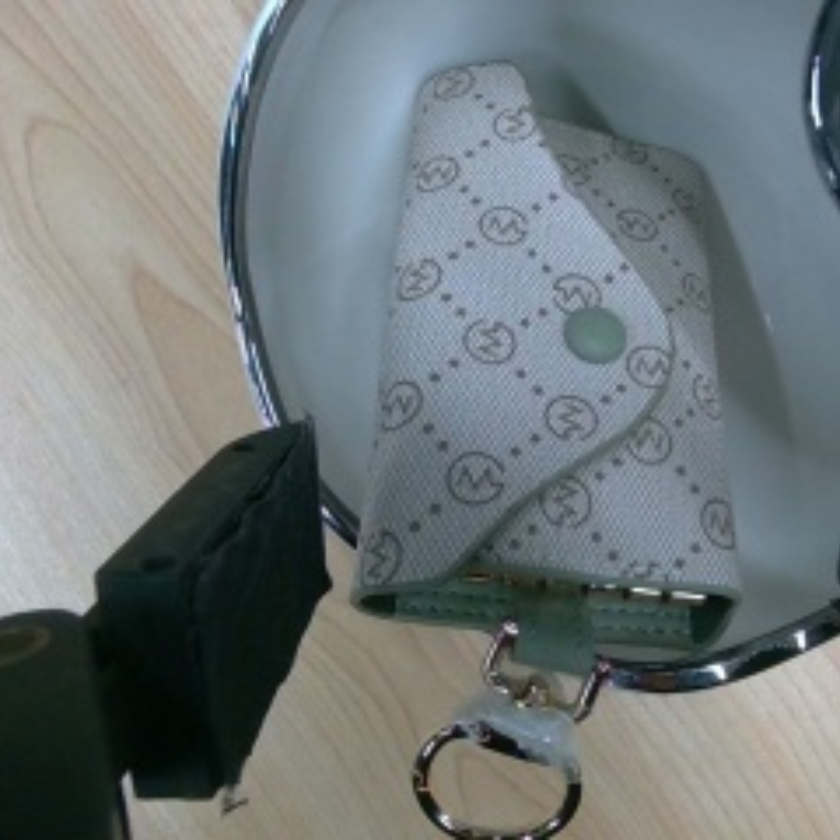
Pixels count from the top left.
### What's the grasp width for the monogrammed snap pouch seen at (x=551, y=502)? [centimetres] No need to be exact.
6 cm.

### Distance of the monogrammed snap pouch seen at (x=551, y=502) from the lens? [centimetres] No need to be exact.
12 cm.

